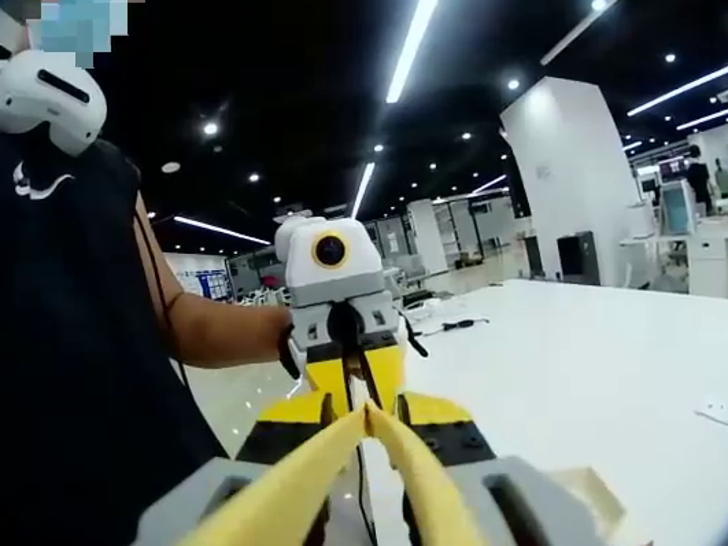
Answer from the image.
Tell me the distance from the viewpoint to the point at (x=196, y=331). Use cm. It's roughly 33.8 cm from the lens.
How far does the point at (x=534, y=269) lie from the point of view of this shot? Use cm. I'd say 339.6 cm.
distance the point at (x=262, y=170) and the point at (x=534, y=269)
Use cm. Roughly 401.2 cm in a straight line.
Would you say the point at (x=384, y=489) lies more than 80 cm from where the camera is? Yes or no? No.
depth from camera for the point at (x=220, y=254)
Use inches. Around 233.7 in.
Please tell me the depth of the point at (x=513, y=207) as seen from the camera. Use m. About 3.481 m from the camera.
